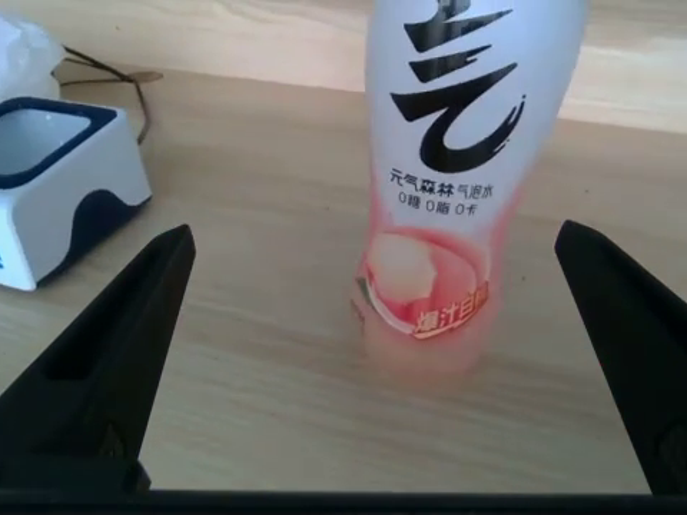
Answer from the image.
Input: Please report the distance between the lens and the pink bottle at (x=461, y=172).
Output: 0.148 metres or so.
Input: Please report the distance between the lens and the surface at (x=464, y=485).
Output: 0.194 metres or so.
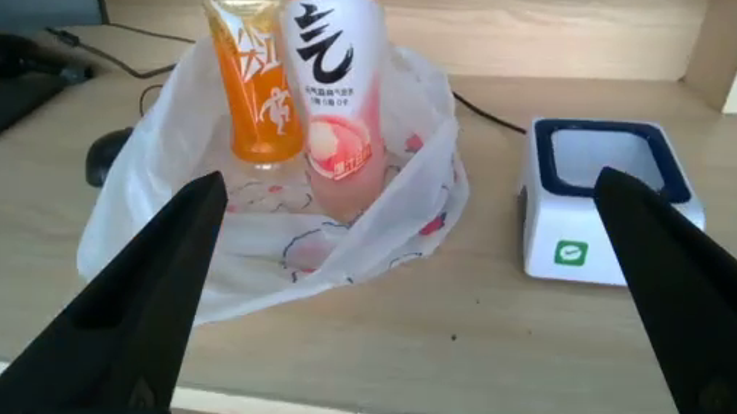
Input: Please report the distance between the lens and the white-and-pink bottle at (x=335, y=74).
Output: 0.326 metres or so.
Input: Please report the distance between the lens and the bag at (x=396, y=236).
Output: 0.337 metres or so.
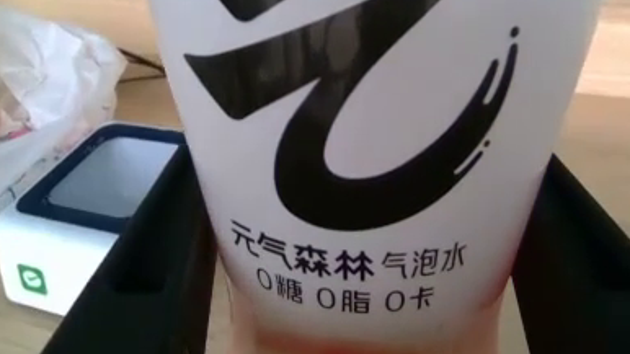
Input: Please report the distance between the lens and the bottle at (x=369, y=103).
Output: 0.068 metres or so.
Input: Please report the distance between the lens and the surface at (x=234, y=123).
Output: 0.075 metres or so.
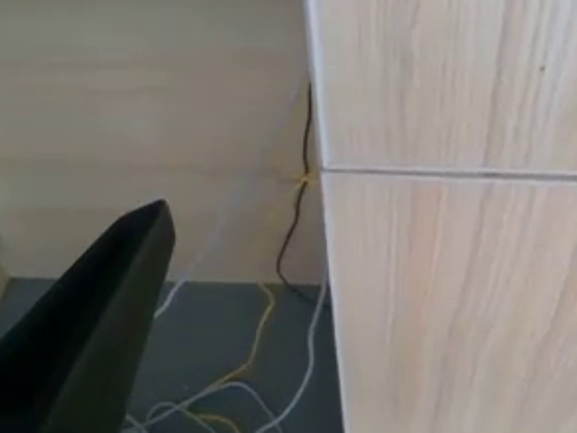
Input: Please report the distance between the lens and the surface at (x=367, y=369).
Output: 0.559 metres or so.
Input: Please report the distance between the lens and the surface at (x=211, y=396).
Output: 1.242 metres or so.
